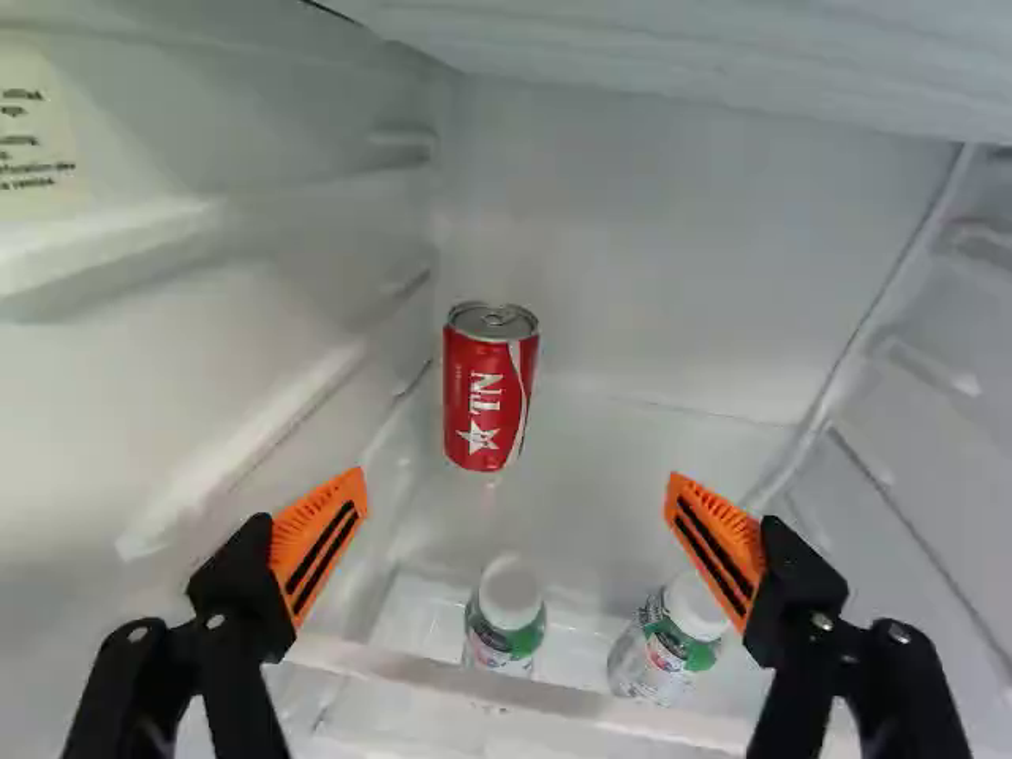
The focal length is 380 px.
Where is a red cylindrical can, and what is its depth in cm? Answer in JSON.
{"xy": [490, 340], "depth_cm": 20.4}
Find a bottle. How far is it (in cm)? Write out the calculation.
Pixel: (503, 615)
Edge pixels: (466, 604), (545, 622)
Span in pixels = sqrt((545 - 466)^2 + (622 - 604)^2) = 81 px
Actual span ≈ 5.1 cm
Depth = focal length * actual span / span in pixels = 380 * 5.1 / 81 = 23.9 cm
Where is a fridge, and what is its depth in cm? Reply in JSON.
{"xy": [743, 206], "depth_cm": 27.9}
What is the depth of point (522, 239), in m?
0.32
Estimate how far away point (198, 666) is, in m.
0.09
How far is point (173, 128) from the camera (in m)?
0.10
